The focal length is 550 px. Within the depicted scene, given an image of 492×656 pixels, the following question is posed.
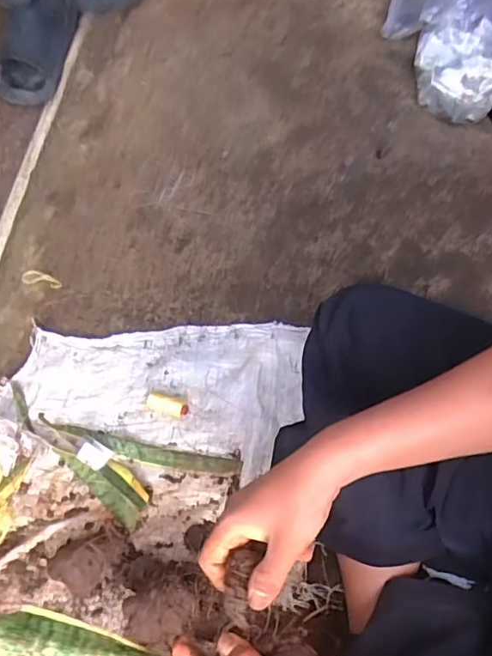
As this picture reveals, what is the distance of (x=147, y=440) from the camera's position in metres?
0.743

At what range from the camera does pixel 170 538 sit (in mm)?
653

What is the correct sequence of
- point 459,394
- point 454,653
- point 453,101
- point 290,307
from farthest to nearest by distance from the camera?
1. point 453,101
2. point 290,307
3. point 454,653
4. point 459,394

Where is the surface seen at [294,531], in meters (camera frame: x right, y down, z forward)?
(0.035, 0.150, 0.378)

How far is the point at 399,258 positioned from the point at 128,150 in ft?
1.778

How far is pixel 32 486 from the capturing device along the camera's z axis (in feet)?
2.343

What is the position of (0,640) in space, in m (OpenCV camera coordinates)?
(-0.139, 0.177, 0.290)

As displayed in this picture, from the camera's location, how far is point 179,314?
0.873m

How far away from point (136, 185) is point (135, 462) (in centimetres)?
53.6

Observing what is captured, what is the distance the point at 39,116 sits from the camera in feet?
3.749

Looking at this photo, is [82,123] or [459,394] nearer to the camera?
[459,394]

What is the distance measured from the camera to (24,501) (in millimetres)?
700

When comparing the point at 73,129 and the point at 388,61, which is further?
the point at 388,61

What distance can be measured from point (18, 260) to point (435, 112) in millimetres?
816

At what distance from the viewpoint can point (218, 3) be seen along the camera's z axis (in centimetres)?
135.9

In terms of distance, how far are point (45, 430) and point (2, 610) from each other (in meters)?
0.237

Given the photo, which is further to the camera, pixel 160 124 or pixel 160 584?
pixel 160 124

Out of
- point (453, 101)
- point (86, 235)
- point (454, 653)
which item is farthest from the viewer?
point (453, 101)

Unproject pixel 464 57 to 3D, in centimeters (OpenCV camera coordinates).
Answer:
(41.6, -48.9, 111.8)

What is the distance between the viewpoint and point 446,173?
1069 millimetres

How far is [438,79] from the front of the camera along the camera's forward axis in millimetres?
1124

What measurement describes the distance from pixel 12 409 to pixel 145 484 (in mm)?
228

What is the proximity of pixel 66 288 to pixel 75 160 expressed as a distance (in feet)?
1.026
